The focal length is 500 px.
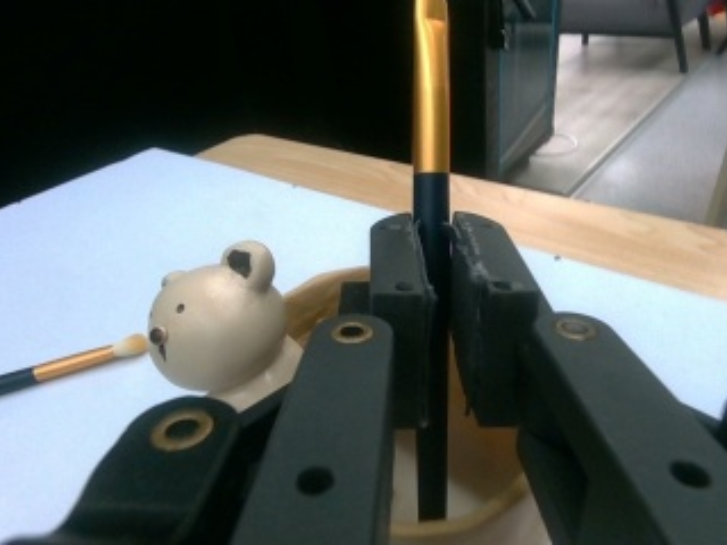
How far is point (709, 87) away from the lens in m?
2.374

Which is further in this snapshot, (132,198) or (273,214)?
(132,198)

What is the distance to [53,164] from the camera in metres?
0.926

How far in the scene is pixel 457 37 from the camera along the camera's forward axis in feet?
4.176

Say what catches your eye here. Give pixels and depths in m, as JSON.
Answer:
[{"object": "thin dark brush", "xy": [432, 205], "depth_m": 0.092}, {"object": "small cream bear", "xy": [219, 316], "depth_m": 0.090}]

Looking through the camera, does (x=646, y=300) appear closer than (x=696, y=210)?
Yes

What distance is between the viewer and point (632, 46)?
320.0cm

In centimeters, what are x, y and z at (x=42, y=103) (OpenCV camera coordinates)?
(-55.2, -29.2, 88.4)

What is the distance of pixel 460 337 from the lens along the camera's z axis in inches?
3.53

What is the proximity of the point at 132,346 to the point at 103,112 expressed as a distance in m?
0.893

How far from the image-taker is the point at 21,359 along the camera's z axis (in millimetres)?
249

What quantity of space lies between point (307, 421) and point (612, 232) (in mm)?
293

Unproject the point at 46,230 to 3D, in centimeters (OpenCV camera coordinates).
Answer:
(-22.4, -3.0, 36.5)

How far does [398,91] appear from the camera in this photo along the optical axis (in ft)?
4.037

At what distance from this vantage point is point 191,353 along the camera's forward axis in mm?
88

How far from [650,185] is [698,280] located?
170.4cm

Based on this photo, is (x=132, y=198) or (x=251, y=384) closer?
(x=251, y=384)

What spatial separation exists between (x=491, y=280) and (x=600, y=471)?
1.32 inches
